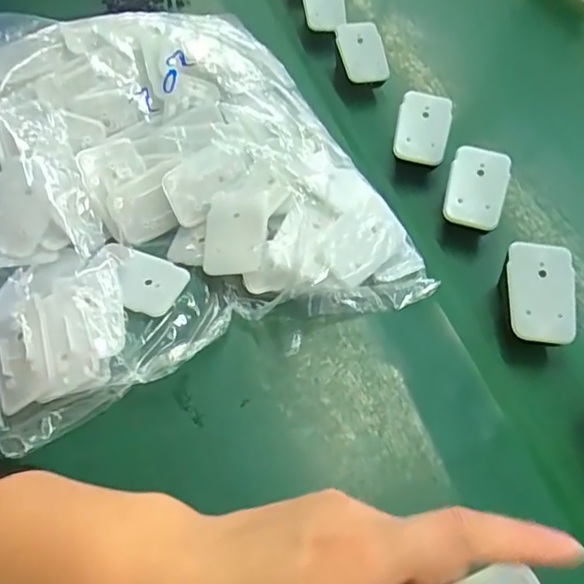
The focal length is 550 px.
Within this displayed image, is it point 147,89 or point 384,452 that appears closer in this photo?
point 384,452

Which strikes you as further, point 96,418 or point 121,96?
point 121,96

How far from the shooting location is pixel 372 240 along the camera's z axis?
377 millimetres

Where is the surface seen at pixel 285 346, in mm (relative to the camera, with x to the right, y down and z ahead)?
(-4, 35, 356)

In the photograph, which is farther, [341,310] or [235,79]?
[235,79]

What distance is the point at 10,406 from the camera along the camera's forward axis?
0.318 m

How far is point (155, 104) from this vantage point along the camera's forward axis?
0.407 metres

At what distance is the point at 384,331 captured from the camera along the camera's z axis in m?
0.365

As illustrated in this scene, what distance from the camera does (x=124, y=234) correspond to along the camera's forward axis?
0.381 meters

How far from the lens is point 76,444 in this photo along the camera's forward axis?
31.5 cm

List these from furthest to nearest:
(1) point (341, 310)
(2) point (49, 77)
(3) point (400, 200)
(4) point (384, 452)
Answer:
(3) point (400, 200), (2) point (49, 77), (1) point (341, 310), (4) point (384, 452)

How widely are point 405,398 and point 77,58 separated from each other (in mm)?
332

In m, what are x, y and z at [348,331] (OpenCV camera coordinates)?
(0.037, 0.026, 0.364)

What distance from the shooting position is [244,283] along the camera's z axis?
37.1 cm

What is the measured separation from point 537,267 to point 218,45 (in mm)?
285

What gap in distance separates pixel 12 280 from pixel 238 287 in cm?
14.5

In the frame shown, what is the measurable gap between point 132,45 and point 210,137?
9.5cm

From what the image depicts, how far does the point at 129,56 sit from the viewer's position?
405mm

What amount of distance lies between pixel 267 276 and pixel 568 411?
212mm

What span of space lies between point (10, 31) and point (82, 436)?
294mm

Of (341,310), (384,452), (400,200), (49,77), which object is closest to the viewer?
(384,452)

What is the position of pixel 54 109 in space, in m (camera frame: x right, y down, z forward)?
(-0.169, -0.130, 0.392)

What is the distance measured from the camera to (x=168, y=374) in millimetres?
334
